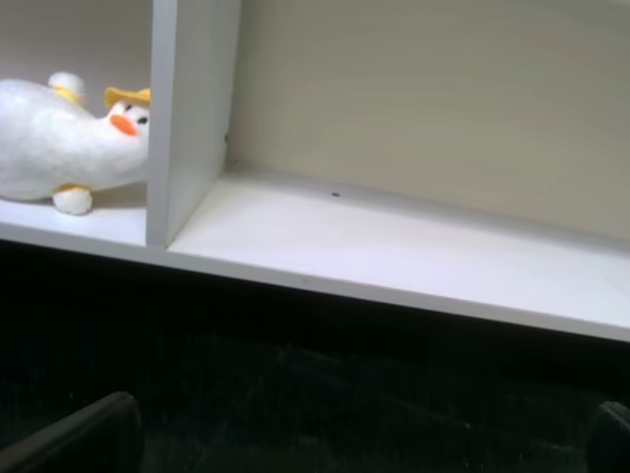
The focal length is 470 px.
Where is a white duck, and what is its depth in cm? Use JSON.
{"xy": [47, 152], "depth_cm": 28.2}
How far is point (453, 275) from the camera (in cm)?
35.3
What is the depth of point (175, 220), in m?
0.302
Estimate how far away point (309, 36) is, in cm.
41.8
